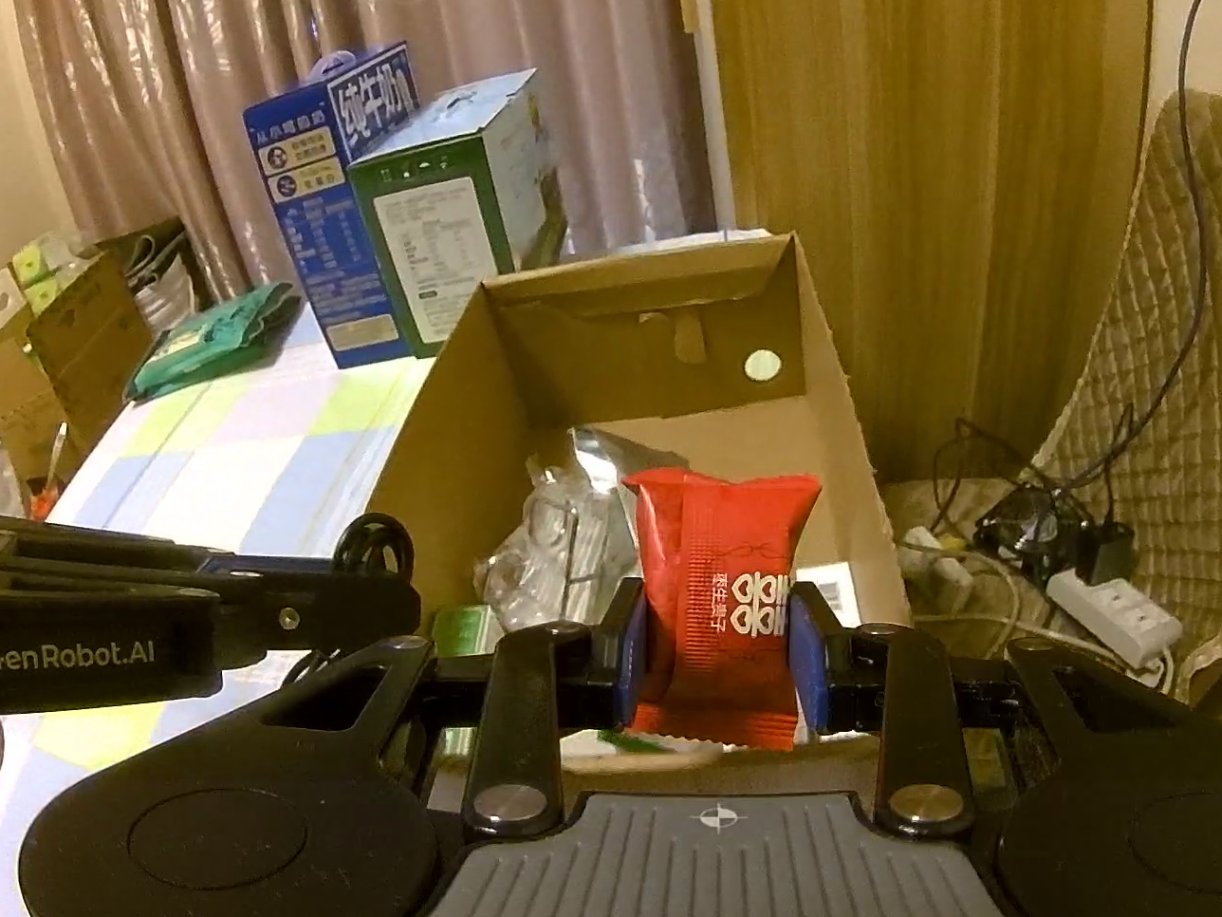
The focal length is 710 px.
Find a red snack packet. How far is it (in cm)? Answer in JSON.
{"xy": [716, 544], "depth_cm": 14.3}
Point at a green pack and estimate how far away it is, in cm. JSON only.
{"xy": [236, 334], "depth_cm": 65.8}
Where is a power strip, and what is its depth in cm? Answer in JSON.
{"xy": [1117, 612], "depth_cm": 64.2}
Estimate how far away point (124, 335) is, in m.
1.16
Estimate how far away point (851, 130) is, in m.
0.70
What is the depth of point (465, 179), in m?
0.53
